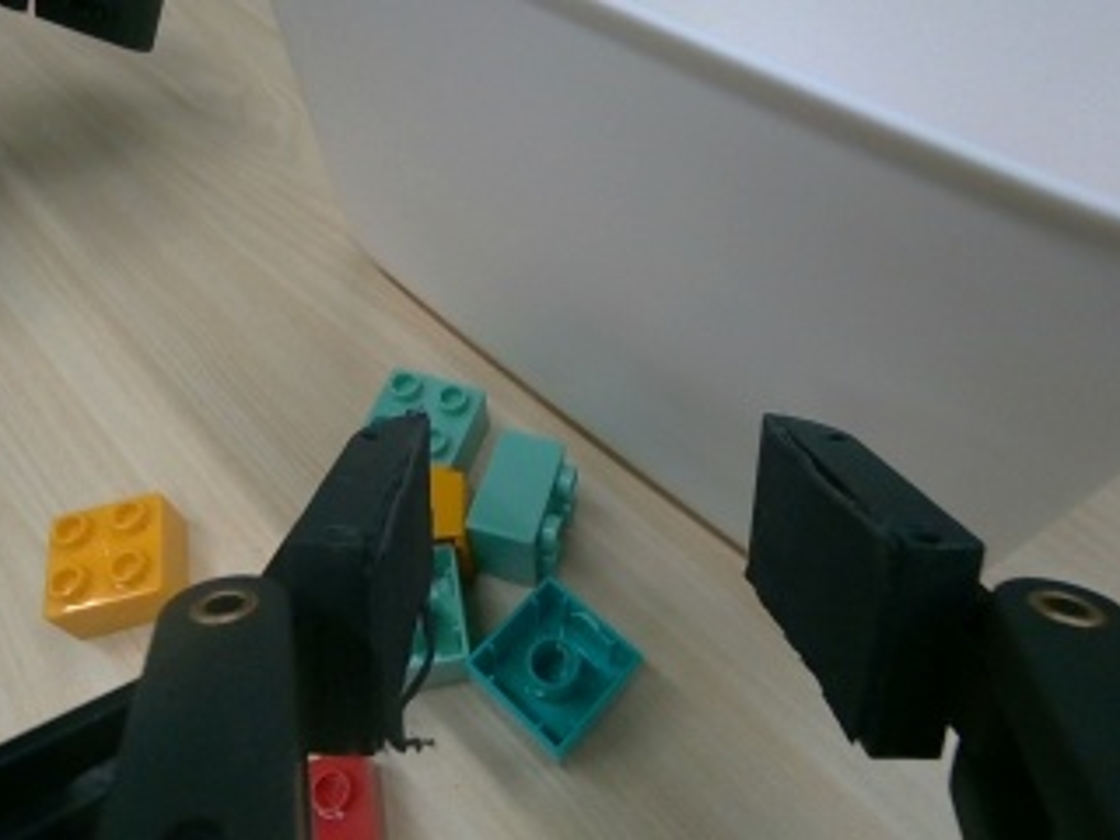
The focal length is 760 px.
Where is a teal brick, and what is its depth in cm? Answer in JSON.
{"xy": [519, 512], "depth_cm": 19.9}
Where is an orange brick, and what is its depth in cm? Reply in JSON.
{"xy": [117, 544], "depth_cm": 21.1}
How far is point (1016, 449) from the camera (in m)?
0.129
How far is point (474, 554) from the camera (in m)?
0.212
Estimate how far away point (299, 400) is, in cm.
26.0
